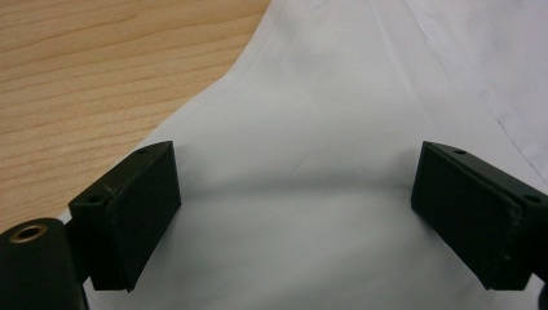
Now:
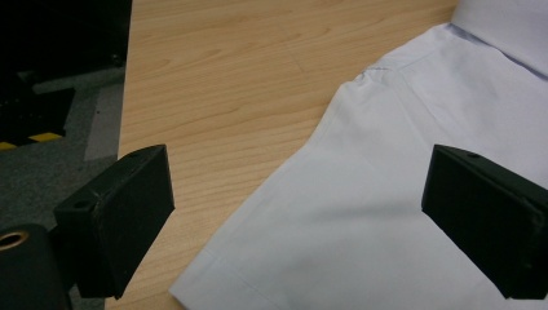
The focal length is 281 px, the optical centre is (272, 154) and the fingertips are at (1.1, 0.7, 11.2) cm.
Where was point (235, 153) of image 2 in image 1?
[121, 86]
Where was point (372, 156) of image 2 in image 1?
[324, 95]
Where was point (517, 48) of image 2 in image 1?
out of view
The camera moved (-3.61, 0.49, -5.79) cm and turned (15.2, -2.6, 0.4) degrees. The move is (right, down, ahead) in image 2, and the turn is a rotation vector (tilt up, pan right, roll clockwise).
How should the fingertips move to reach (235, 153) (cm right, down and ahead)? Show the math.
Same point in image 1: (121, 86)
Lens distortion: small
Corrected for the turn = (121, 86) rotated by (-15.2, 2.6, -0.4) degrees = (141, 163)
Shift in x = 141 - 235 = -94 px
Pixels from centre = 141 - 272 = -131 px
Depth = (focal length × move right - pixels from centre × move ahead) / shift = (281 × (-3.61) - (-131) × (-5.79)) / (-94) = (-1014.41 - 758.49) / (-94) = -1772.9 / (-94) = 18.9 cm
Right of the camera = (x - centre x) × depth / focal length = (235 - 272) × 18.9 / 281 = -2.5 cm
Down from the camera = (y - centre y) × depth / focal length = (153 - 154) × 18.9 / 281 = -0.1 cm
Offset = (right, down, depth) - fingertips = (-2.5, -0.1, 18.9) - (1.1, 0.7, 11.2) = (-3.6, -0.8, 7.7) cm
Between the fingers? no
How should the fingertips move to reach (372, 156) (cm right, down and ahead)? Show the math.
Same point in image 1: (324, 95)
Lens distortion: small
Corrected for the turn = (324, 95) rotated by (-15.2, 2.6, -0.4) degrees = (336, 170)
Shift in x = 336 - 372 = -36 px
Pixels from centre = 336 - 272 = 64 px
Depth = (focal length × move right - pixels from centre × move ahead) / shift = (281 × (-3.61) - 64 × (-5.79)) / (-36) = (-1014.41 - (-370.56)) / (-36) = -643.85 / (-36) = 17.9 cm
Right of the camera = (x - centre x) × depth / focal length = (372 - 272) × 17.9 / 281 = 6.4 cm
Down from the camera = (y - centre y) × depth / focal length = (156 - 154) × 17.9 / 281 = 0.1 cm
Offset = (right, down, depth) - fingertips = (6.4, 0.1, 17.9) - (1.1, 0.7, 11.2) = (5.3, -0.6, 6.7) cm
Between the fingers? no
